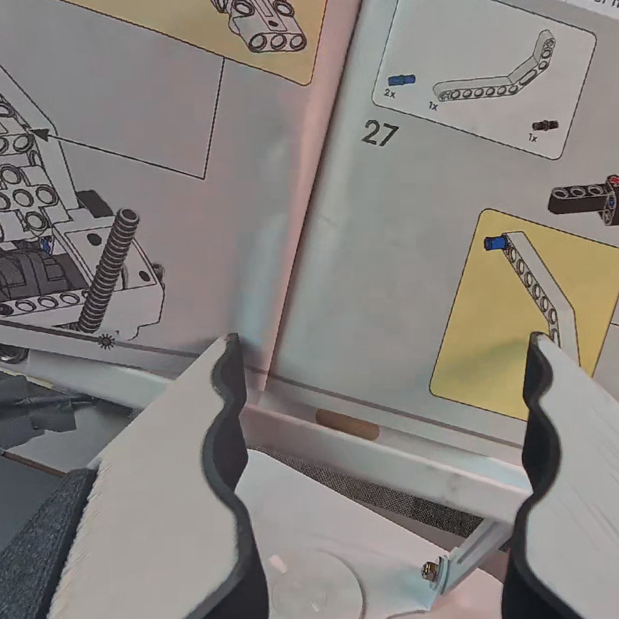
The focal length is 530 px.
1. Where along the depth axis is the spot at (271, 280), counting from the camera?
6.0 inches
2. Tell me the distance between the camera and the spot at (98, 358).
6.0 inches
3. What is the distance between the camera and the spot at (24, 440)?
13.9 inches
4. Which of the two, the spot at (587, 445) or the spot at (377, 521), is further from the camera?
the spot at (377, 521)
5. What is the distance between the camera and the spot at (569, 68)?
5.7 inches
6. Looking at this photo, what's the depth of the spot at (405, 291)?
5.8 inches
